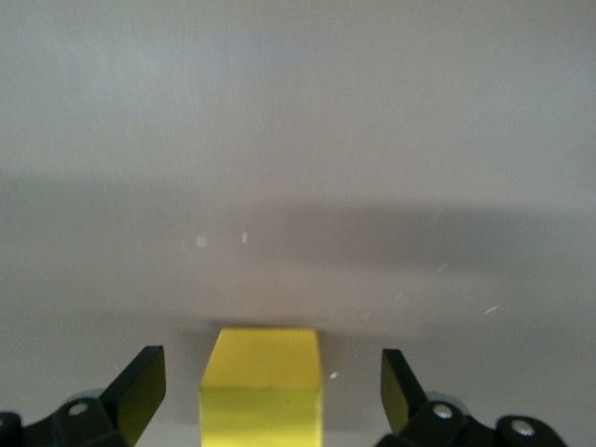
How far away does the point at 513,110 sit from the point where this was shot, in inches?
7 inches

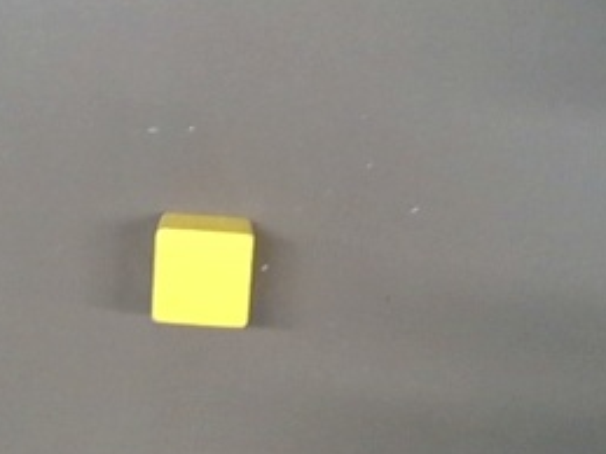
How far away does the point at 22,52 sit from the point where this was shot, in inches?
19 inches

